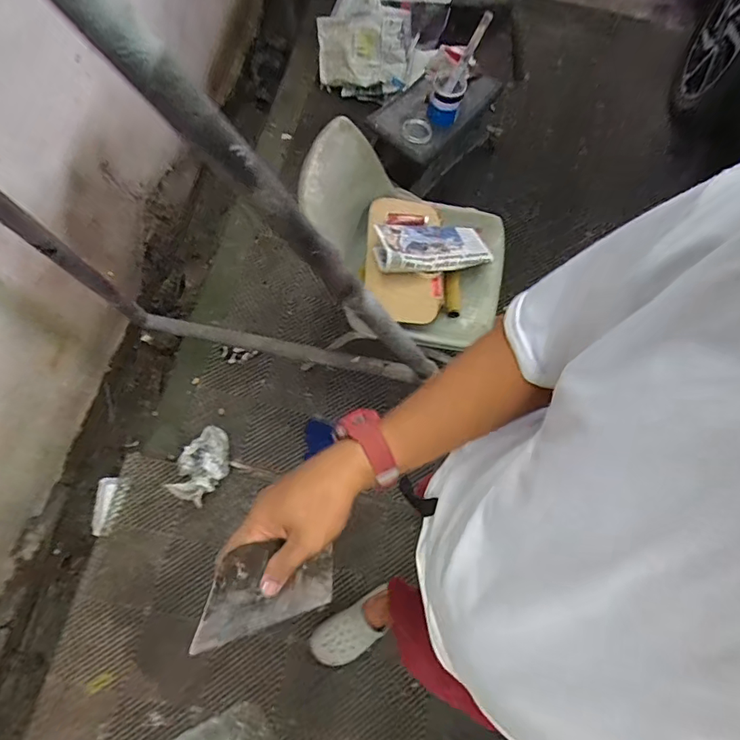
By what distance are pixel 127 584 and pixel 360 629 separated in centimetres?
65.9

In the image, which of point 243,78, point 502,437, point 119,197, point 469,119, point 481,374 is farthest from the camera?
point 243,78

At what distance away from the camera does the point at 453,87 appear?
142.2 cm

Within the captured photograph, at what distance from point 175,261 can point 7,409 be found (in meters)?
0.818

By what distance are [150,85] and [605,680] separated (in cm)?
56.7

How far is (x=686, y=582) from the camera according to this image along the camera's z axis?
0.222 meters

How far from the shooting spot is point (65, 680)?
128.2cm

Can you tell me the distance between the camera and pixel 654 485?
9.41 inches

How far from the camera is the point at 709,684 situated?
0.705ft

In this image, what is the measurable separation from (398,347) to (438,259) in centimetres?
34.1

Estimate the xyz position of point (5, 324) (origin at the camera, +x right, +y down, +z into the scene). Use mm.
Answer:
(-851, -107, 1117)

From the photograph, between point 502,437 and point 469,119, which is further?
point 469,119

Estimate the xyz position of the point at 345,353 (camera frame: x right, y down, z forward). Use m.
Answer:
(-0.068, -0.047, 1.355)

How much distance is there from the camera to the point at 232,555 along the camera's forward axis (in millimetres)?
411

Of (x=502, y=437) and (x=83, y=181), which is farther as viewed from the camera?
(x=83, y=181)

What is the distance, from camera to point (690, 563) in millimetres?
220

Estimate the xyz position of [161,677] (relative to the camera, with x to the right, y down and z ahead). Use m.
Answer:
(-0.561, 0.828, 1.290)

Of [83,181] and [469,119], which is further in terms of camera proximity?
[469,119]

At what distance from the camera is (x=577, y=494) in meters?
0.286

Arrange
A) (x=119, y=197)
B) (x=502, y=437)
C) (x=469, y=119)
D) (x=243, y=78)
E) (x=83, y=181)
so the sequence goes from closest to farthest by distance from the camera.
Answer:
(x=502, y=437) < (x=83, y=181) < (x=119, y=197) < (x=469, y=119) < (x=243, y=78)

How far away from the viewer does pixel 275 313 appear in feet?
5.623

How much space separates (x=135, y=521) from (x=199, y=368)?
0.500 meters

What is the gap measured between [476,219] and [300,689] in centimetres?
138.2
